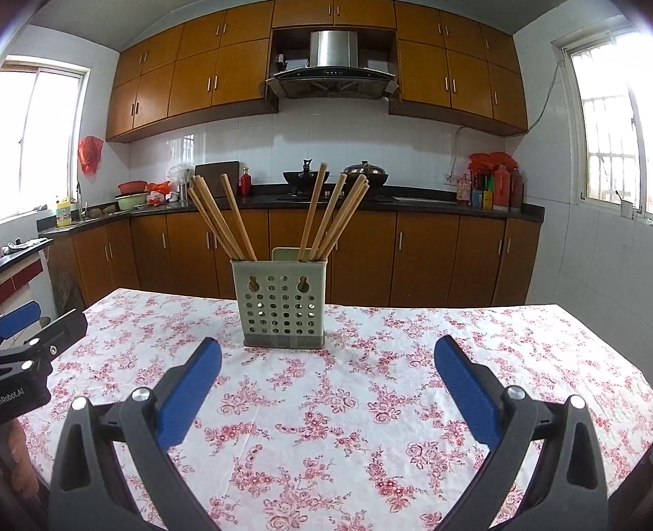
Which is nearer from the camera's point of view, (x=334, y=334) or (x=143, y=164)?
(x=334, y=334)

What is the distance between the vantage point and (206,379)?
96 mm

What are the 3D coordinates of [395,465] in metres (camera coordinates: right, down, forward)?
(0.067, 0.194, 0.189)

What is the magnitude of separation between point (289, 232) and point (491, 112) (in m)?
1.724

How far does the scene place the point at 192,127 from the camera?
1.840m

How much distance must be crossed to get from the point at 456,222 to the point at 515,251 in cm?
55.7

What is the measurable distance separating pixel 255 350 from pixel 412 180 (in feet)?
6.307

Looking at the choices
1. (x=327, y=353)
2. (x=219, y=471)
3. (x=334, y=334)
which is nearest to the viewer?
(x=219, y=471)

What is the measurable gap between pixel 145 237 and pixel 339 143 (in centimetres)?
163.1

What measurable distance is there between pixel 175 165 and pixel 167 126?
15.10 inches

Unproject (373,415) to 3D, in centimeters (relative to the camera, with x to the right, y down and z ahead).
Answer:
(5.4, 17.2, 25.8)

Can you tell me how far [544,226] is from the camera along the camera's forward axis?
1369 millimetres

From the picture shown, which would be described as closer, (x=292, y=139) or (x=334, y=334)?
(x=334, y=334)

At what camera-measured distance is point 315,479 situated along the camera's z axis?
6.96 inches

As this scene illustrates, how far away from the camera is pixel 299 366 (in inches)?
13.45

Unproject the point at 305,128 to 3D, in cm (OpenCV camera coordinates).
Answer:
(-16.4, -107.8, 183.5)

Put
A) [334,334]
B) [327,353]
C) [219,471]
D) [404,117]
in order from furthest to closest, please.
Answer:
1. [404,117]
2. [334,334]
3. [327,353]
4. [219,471]

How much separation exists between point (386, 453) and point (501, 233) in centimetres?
171.9

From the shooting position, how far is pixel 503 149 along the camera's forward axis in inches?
69.38

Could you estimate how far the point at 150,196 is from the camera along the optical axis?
71.27 inches

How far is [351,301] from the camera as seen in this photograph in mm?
1638

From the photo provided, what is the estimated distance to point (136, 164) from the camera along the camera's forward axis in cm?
193.7

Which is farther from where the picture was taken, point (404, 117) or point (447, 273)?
point (404, 117)
